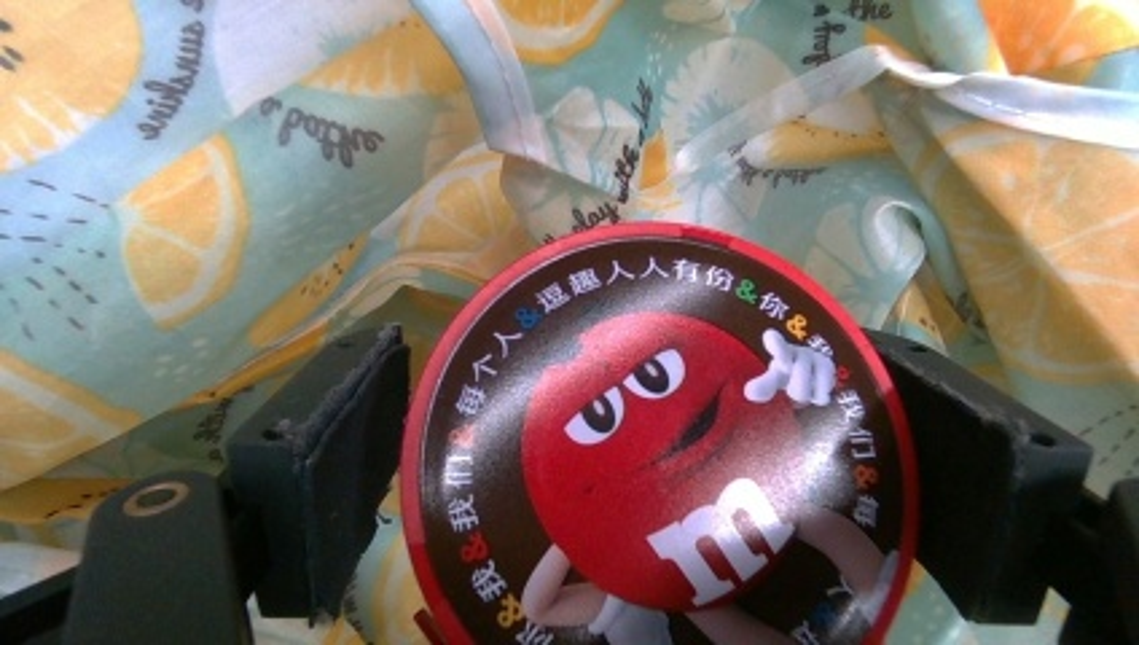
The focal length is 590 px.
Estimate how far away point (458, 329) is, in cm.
6.7
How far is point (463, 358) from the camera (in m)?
0.068
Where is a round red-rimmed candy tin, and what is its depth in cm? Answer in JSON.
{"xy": [659, 477], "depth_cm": 6.8}
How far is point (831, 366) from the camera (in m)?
0.071
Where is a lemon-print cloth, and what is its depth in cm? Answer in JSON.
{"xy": [291, 162], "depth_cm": 7.9}
